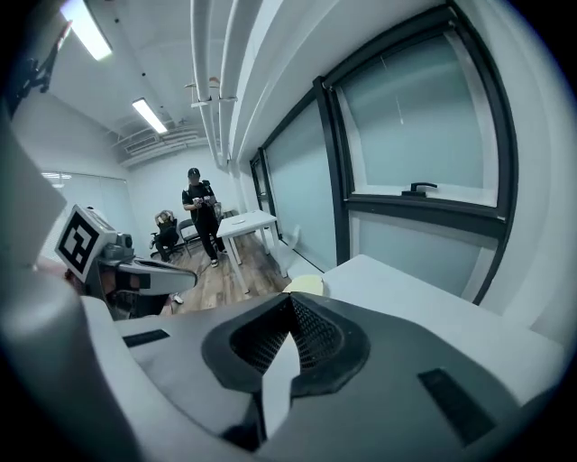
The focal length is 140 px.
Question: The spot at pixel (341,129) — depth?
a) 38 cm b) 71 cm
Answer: b)

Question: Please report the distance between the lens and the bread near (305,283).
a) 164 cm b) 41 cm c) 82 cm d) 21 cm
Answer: b)

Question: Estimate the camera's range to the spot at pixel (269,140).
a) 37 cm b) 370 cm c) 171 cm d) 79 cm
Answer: c)

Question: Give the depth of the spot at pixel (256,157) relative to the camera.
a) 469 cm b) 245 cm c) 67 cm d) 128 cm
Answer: b)

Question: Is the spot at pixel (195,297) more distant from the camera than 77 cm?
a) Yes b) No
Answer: a)

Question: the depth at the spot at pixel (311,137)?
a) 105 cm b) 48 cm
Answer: a)

